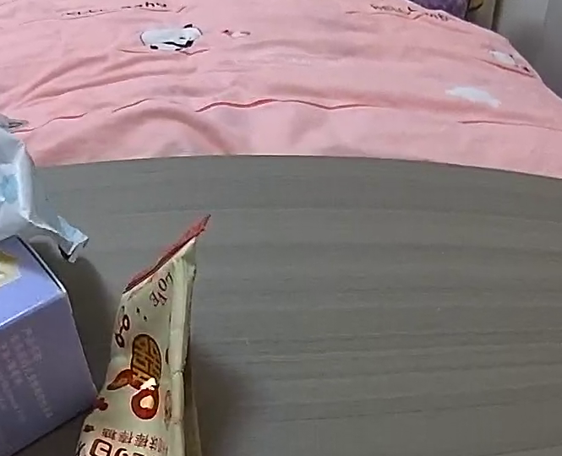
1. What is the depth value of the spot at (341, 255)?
~19 centimeters
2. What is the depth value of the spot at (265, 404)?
~14 centimeters
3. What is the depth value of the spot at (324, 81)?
~58 centimeters
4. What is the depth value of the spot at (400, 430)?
~14 centimeters
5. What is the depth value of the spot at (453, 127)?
~53 centimeters
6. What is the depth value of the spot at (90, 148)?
~42 centimeters
